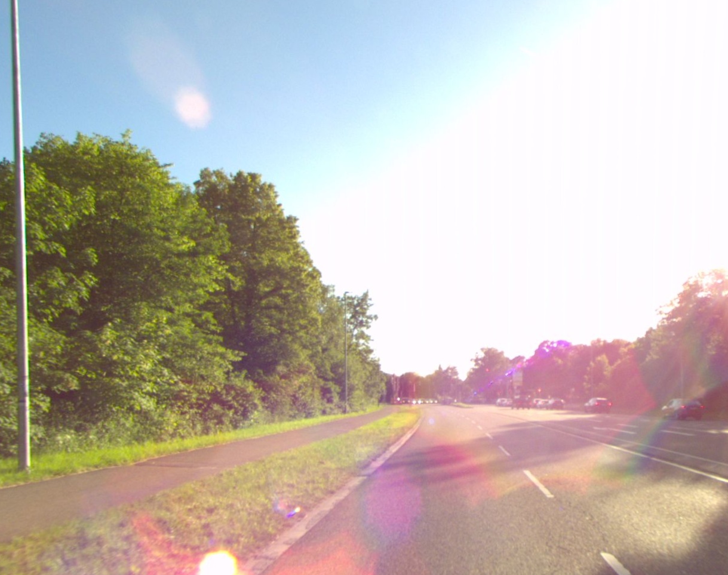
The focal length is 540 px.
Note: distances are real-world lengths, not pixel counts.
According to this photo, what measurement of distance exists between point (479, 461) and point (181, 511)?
281 inches

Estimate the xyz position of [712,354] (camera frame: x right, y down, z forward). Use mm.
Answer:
(32128, 5637, 45244)

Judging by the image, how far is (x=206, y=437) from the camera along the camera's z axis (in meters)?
20.3

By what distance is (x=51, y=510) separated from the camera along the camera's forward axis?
8783 mm

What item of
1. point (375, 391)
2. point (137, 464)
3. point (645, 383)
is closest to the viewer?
point (137, 464)

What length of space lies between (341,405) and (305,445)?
24473mm

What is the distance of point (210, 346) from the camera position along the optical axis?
24.4 metres

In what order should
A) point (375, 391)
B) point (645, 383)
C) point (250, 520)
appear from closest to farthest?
point (250, 520) < point (645, 383) < point (375, 391)

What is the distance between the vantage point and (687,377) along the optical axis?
5128cm

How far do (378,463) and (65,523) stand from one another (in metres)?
7.51

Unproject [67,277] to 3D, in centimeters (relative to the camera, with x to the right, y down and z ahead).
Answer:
(-854, -5, 1846)

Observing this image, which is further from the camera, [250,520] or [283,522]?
[250,520]

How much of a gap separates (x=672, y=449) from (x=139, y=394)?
1460 centimetres

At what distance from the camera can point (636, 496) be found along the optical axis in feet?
24.4

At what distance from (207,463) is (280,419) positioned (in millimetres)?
15039

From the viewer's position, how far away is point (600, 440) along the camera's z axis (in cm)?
1650

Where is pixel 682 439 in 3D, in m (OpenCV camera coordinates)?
(10.46, 4.81, 15.76)

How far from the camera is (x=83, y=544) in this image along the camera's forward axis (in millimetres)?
6515

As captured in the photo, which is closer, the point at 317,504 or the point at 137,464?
the point at 317,504

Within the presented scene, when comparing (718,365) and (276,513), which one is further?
(718,365)

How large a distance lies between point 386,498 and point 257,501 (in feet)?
6.89

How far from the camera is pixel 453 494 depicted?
338 inches

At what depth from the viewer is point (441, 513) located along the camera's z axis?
7320 mm
